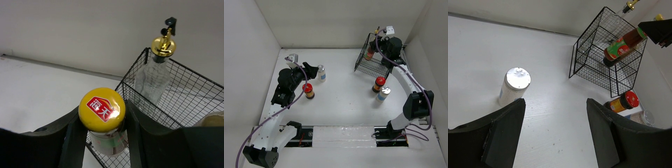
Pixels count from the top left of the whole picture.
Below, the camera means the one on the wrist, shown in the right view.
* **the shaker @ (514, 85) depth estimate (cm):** 29.1
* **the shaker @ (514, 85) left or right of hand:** left
